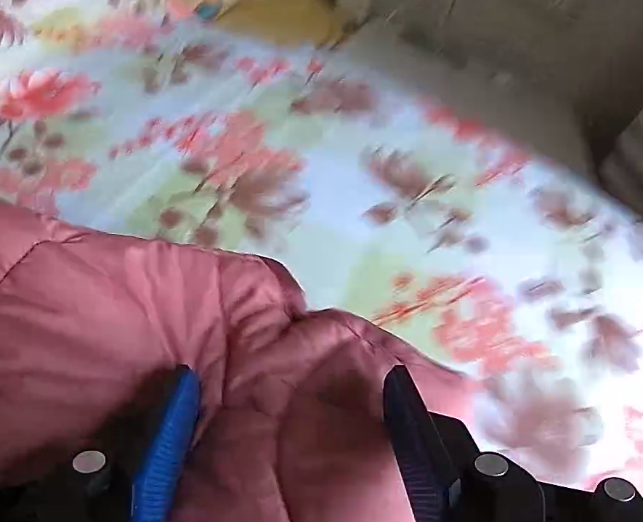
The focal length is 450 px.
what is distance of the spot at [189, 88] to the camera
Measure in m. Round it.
Approx. 0.33 meters.

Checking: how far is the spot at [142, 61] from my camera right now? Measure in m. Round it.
Approx. 0.35 meters.

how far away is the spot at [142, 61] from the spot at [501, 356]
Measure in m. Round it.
Approx. 0.36 meters.

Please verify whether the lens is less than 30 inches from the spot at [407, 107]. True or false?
True.

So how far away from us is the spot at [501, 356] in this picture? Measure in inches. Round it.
Approx. 9 inches.

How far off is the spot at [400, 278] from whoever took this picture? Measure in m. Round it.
Approx. 0.25 meters.

